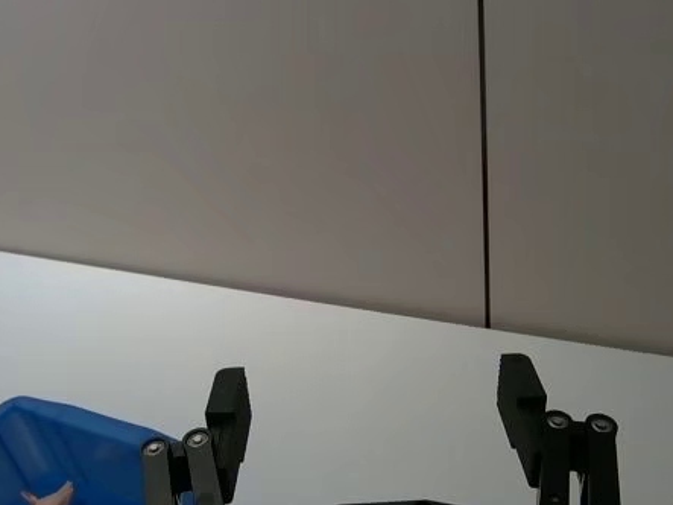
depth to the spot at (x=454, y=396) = 47.8 centimeters.
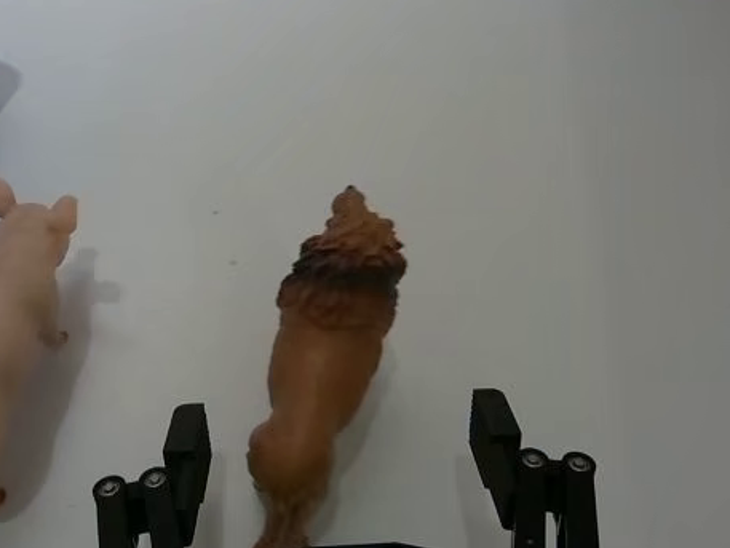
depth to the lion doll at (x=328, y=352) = 16.7 centimeters.
